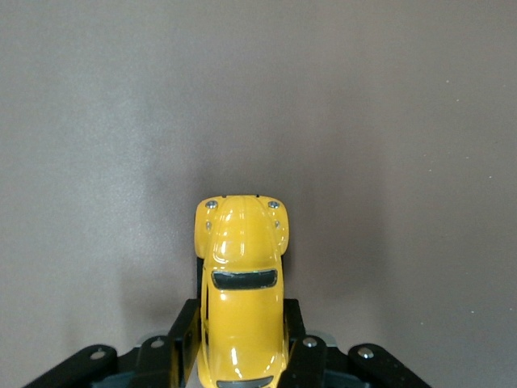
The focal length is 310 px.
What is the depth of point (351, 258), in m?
0.18
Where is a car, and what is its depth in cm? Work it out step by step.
Position in the image: (241, 230)
Opposite edges: (199, 291), (283, 291)
Apparent size = 283 - 199 = 84 px
Physical size ~ 3.9 cm
Depth = focal length * physical size / apparent size = 310 * 3.9 / 84 = 14.4 cm
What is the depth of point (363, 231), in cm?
18.5
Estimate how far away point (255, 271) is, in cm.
14.1
